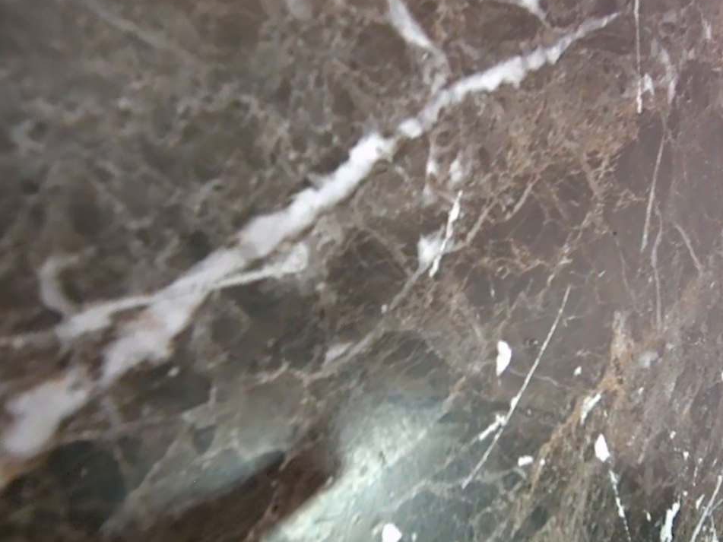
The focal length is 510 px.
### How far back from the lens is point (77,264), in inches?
I'd estimate 3.2 inches.

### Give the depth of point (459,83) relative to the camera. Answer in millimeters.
I'd say 122 millimeters.

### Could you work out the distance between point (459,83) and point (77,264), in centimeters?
They're about 8.7 centimeters apart.

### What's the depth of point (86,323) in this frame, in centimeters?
8.1 centimeters, roughly.

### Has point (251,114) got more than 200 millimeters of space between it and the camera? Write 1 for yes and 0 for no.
0

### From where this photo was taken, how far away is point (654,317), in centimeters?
I'd estimate 18.9 centimeters.

